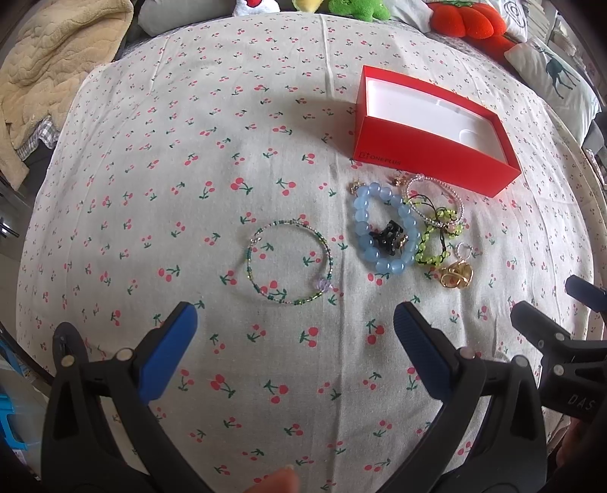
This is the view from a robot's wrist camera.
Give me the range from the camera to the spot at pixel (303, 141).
20.8 cm
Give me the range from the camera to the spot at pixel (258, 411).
11.8 cm
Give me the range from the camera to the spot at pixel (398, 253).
16.7 cm
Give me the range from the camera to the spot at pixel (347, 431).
11.0 cm
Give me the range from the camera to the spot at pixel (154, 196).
18.5 cm
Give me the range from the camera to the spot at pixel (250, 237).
17.0 cm
